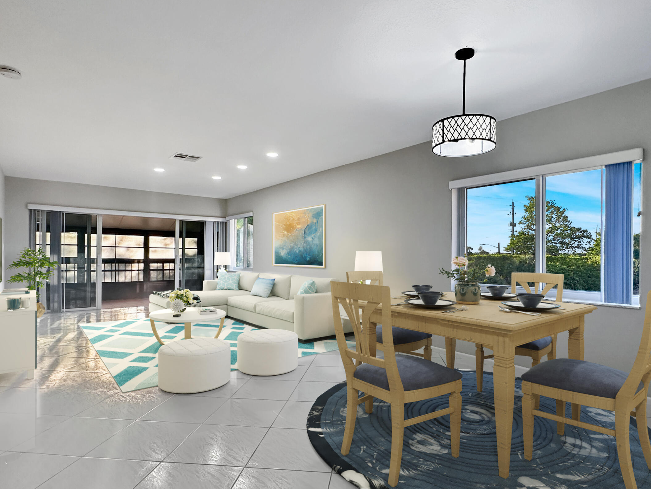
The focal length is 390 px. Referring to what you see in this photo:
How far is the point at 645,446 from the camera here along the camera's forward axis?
72.4 inches

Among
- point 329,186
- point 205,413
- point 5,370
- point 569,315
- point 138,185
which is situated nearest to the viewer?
point 569,315

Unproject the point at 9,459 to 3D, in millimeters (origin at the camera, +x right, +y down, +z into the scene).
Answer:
(-1665, 1140, 2127)

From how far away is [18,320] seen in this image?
3.46 meters

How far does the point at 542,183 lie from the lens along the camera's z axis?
3.57 metres

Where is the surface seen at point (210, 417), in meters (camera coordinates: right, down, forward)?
(-0.77, 1.16, 2.63)

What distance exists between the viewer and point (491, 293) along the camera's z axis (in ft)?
9.48

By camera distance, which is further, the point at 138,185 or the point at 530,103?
the point at 138,185

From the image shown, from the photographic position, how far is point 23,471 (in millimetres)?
2004

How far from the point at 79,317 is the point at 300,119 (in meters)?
5.44

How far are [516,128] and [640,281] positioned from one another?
173 centimetres

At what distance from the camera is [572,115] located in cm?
331

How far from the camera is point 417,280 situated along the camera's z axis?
4.61 metres

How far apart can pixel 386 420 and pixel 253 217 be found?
20.0ft

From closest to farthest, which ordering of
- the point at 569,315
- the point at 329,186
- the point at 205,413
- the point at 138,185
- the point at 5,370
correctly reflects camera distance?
the point at 569,315 → the point at 205,413 → the point at 5,370 → the point at 329,186 → the point at 138,185

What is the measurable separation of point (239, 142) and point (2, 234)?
3.35 metres

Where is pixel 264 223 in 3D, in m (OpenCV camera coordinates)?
(-1.15, -0.40, 7.66)

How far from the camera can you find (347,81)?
3075mm

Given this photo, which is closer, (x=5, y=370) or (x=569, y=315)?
(x=569, y=315)

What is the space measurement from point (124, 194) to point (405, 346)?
7027 millimetres

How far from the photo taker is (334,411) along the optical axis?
2673 mm

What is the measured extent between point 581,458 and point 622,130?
2480 mm

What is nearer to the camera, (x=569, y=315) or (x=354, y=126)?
(x=569, y=315)
